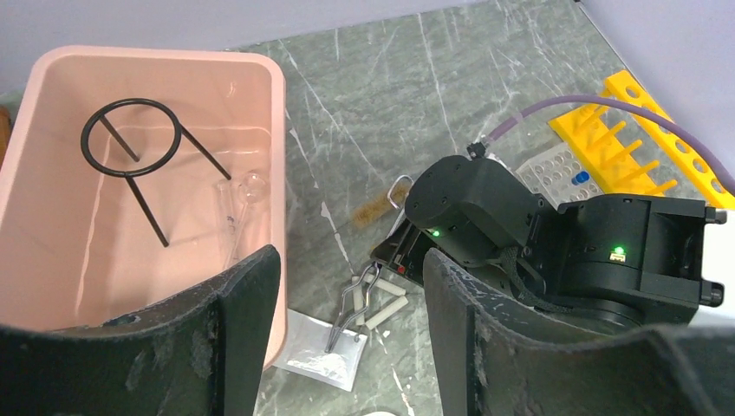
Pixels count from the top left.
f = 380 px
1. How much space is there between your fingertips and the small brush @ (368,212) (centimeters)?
32.9 cm
